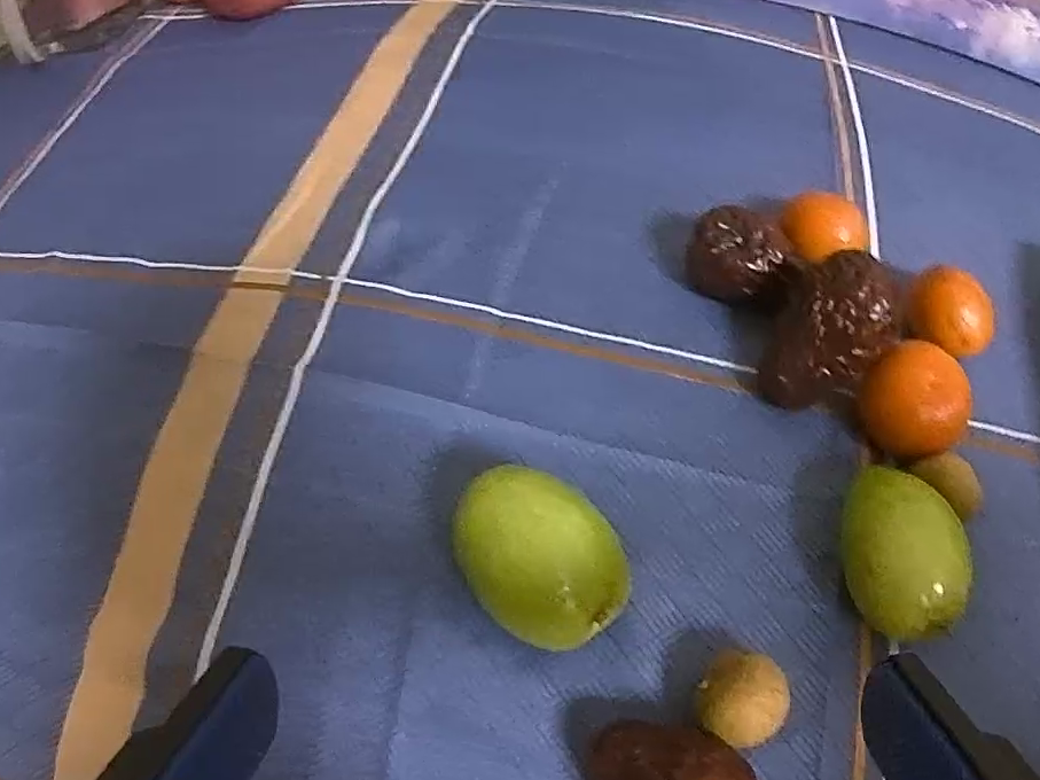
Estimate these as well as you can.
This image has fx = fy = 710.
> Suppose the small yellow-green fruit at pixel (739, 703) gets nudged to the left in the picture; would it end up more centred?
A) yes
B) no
A)
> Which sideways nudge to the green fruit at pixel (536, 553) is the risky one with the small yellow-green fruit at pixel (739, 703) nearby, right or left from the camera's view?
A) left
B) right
B)
